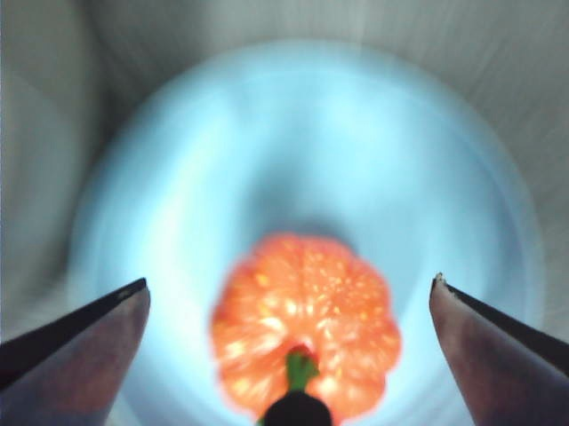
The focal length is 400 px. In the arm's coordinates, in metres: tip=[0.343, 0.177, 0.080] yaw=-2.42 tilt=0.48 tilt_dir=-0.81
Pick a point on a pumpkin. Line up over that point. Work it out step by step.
Pumpkin: at (307, 328)
Going straight down, the gripper lands at: (291, 286)
Offset right in the picture ≈ 0.006 m
Offset up in the picture ≈ -0.016 m
Picture right, in the arm's axes = (cos(yaw), sin(yaw)) = (cos(-2.42), sin(-2.42)) = (-0.751, -0.661)
Picture up, in the arm's axes = (-sin(yaw), cos(yaw)) = (0.661, -0.751)
Move = offset right × picture right + offset up × picture up = 0.006 × (-0.751, -0.661) + (-0.016) × (0.661, -0.751) = (-0.015, 0.008) m
Target = tip + move = (0.343, 0.177) + (-0.015, 0.008) = (0.328, 0.185) m
Distance to move = √((-0.015)² + 0.008²) = 0.017 m
Already lined up (within 0.02 m)? 0.017 < 0.02, so yes
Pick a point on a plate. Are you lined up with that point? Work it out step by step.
Plate: at (303, 132)
Going straight down, the gripper lands at: (291, 286)
Offset right in the picture ≈ 0.005 m
Offset up in the picture ≈ 0.072 m
Picture right, in the arm's axes = (cos(yaw), sin(yaw)) = (cos(-2.42), sin(-2.42)) = (-0.751, -0.661)
Picture up, in the arm's axes = (-sin(yaw), cos(yaw)) = (0.661, -0.751)
Move = offset right × picture right + offset up × picture up = 0.005 × (-0.751, -0.661) + 0.072 × (0.661, -0.751) = (0.044, -0.057) m
Target = tip + move = (0.343, 0.177) + (0.044, -0.057) = (0.387, 0.120) m
Distance to move = √(0.044² + (-0.057)²) = 0.072 m
Lined up (within 0.02 m)? 0.072 ≥ 0.02, so no
